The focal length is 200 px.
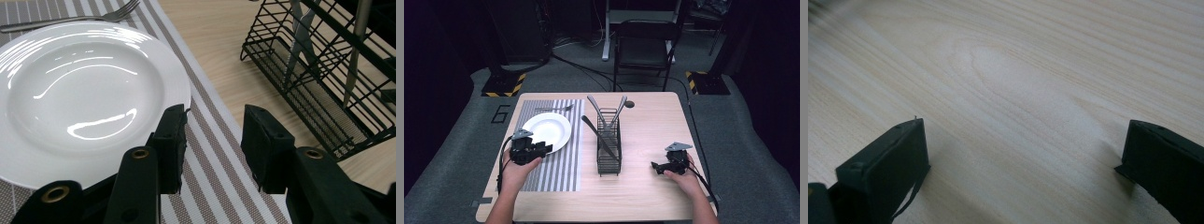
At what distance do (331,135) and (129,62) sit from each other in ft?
0.95

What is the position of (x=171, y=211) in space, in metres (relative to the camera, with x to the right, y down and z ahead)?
(-0.026, 0.096, 0.195)

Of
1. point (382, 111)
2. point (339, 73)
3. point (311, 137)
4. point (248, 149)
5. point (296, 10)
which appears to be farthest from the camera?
point (339, 73)

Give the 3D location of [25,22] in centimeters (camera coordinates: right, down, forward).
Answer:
(-24.6, -12.9, 28.7)

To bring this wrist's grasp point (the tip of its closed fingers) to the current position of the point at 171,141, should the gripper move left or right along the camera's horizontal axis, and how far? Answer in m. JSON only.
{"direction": "left", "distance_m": 0.019}

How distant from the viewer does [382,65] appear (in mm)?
167

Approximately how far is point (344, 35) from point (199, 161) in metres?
0.19

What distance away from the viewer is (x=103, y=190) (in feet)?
0.21

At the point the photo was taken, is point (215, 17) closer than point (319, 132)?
No

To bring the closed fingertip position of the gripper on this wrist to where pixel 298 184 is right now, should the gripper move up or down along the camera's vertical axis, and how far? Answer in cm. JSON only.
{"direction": "down", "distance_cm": 1.7}

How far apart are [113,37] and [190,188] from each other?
0.21 meters

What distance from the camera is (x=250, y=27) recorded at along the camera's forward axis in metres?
0.39

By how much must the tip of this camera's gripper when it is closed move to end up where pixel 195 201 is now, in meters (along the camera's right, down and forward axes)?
(-0.012, 0.082, 0.091)

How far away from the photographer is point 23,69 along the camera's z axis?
0.22 m

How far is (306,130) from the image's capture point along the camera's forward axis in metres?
0.28

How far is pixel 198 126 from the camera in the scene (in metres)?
0.25

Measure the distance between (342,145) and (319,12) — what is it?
0.591ft

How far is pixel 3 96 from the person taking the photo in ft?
0.64

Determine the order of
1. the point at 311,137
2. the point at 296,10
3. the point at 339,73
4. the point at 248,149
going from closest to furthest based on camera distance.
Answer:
1. the point at 248,149
2. the point at 296,10
3. the point at 311,137
4. the point at 339,73

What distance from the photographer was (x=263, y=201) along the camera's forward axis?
0.22 metres

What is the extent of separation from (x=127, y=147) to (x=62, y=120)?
3.24 inches

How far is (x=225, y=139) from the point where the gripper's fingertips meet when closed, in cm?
13.9

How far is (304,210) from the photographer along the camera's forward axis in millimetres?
64

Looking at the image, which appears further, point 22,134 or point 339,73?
point 339,73

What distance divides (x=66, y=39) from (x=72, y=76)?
45 mm

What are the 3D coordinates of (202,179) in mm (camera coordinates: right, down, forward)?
(4, 72, 216)
